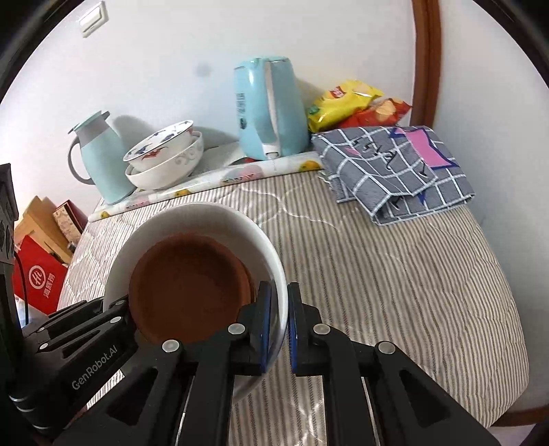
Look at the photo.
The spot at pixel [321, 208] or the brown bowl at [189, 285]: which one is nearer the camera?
The brown bowl at [189, 285]

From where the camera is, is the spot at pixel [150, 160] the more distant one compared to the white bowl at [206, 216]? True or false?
True

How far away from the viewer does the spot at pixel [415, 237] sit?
26.4 cm

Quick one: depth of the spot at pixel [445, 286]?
21.0 cm

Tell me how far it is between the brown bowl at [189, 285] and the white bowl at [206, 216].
4.5 cm

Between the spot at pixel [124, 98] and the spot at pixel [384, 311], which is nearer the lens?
The spot at pixel [384, 311]

